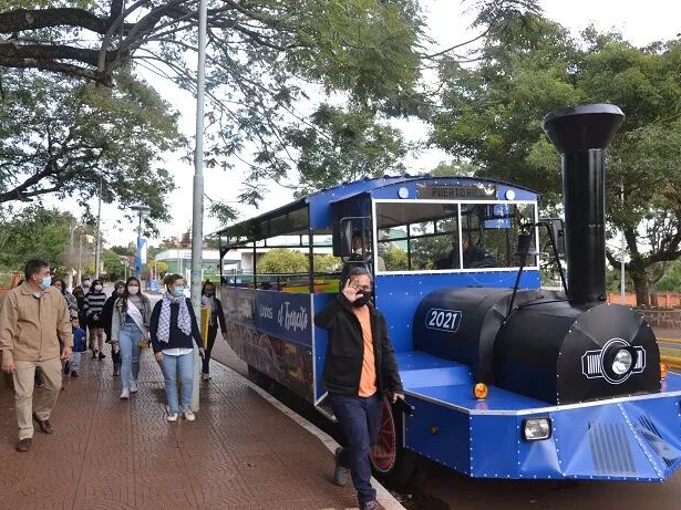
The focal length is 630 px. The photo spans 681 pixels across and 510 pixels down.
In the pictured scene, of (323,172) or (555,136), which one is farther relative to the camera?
(323,172)

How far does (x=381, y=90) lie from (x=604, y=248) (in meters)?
4.80

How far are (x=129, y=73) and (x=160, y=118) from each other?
4.96ft

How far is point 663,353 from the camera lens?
12.9m

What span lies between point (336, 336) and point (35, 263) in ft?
10.6

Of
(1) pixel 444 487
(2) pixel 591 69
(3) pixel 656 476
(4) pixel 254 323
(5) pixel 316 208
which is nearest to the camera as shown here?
(3) pixel 656 476

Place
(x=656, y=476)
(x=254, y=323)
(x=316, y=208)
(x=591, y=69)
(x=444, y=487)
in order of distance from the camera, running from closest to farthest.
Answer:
(x=656, y=476)
(x=444, y=487)
(x=316, y=208)
(x=254, y=323)
(x=591, y=69)

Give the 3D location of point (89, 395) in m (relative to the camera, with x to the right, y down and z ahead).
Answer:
(-3.33, 1.87, 8.43)

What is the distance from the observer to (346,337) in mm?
4168

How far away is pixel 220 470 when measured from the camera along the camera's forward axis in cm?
516

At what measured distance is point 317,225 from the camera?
20.2 feet

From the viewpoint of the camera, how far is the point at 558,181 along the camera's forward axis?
15.7 meters

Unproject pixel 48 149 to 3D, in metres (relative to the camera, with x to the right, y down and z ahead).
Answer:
(-7.03, -2.53, 15.29)

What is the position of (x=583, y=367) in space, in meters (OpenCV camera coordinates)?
(1.59, 0.74, 4.15)

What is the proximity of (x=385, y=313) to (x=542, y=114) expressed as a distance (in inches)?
447

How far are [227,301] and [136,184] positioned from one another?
7314 millimetres

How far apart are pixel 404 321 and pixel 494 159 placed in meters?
11.8

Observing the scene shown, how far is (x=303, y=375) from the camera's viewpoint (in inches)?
259

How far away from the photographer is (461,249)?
19.3 ft

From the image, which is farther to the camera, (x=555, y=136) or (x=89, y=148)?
(x=89, y=148)

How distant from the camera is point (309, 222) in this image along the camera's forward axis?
20.2 feet

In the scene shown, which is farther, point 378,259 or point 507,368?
point 378,259

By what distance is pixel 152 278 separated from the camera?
57.3 metres
